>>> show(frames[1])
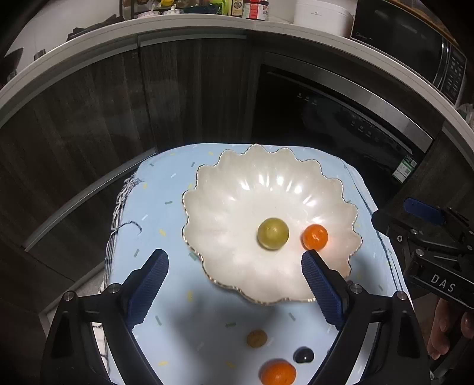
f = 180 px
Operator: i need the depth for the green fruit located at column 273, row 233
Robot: Somewhere near 0.264 metres.
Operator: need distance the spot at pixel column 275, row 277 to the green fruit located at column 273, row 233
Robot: About 0.068 metres, straight-line.
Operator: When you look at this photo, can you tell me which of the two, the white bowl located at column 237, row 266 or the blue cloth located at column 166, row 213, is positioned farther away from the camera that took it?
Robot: The blue cloth is more distant.
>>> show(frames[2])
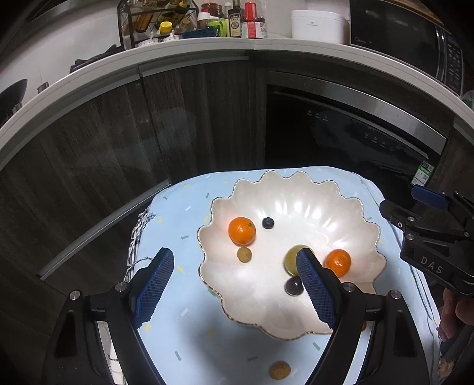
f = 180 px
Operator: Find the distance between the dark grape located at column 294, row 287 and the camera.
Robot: 0.224 metres from the camera.
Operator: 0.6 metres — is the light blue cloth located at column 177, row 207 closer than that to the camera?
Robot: Yes
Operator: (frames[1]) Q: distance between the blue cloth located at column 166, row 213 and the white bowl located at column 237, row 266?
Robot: Close to 0.157 metres.
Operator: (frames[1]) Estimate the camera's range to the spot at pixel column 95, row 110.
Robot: The depth is 0.286 metres.
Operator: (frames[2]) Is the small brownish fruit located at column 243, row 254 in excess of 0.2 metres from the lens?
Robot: Yes
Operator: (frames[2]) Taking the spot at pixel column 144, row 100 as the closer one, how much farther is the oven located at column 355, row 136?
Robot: Just about 0.062 metres.
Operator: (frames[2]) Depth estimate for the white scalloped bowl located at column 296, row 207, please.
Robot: Estimated at 0.332 metres.
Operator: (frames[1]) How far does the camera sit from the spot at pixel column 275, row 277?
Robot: It's about 0.253 metres away.
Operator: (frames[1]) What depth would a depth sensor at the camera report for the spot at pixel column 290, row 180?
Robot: It's 0.347 metres away.
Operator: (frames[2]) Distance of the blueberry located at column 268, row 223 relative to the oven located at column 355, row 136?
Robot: Close to 0.368 metres.
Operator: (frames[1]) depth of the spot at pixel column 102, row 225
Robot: The spot at pixel column 102, row 225 sits about 0.499 metres away.
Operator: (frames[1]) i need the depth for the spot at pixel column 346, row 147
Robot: Depth: 0.462 metres.
